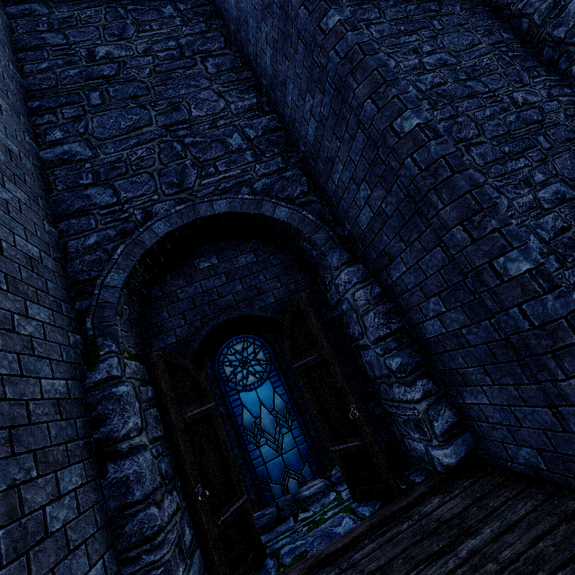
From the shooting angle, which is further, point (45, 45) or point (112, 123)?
point (45, 45)

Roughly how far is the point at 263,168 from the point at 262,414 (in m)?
4.75

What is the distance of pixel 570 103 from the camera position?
5773mm

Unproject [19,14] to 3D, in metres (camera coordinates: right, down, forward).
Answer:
(-4.78, -4.86, 5.12)

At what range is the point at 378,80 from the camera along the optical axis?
2.71 m

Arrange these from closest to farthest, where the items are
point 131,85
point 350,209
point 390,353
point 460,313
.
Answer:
point 460,313, point 390,353, point 350,209, point 131,85

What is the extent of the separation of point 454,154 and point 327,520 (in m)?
4.24

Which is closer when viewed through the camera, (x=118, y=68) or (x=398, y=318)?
(x=398, y=318)

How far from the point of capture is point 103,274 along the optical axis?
3.54 m

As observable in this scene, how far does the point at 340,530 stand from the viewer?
10.5 feet

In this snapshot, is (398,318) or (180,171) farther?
(180,171)

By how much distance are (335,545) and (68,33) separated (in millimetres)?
8595

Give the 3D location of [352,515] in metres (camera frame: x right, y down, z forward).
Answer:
(0.77, 2.68, 3.39)

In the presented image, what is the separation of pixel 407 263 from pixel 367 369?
1.74m

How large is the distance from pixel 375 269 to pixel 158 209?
308 cm

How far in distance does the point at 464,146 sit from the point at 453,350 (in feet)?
13.2

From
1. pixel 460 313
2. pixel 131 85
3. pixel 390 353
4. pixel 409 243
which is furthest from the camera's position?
pixel 131 85

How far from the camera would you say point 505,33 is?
21.0 ft

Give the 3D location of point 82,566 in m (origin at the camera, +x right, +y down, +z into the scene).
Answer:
(-1.50, 2.04, 2.10)

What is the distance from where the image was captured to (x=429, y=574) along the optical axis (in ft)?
6.97

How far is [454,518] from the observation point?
256 centimetres

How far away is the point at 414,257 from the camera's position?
117 inches

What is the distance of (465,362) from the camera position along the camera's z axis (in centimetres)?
284
